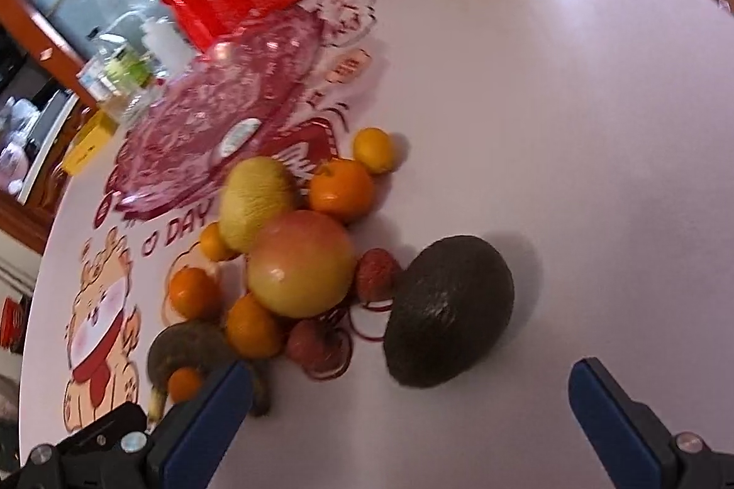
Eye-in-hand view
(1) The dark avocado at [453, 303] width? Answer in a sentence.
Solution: The dark avocado at [453, 303] is approximately 5.4 centimeters in width.
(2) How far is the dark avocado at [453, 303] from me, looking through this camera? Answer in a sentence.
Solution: As far as I can tell, the dark avocado at [453, 303] is 16.6 centimeters from the camera.
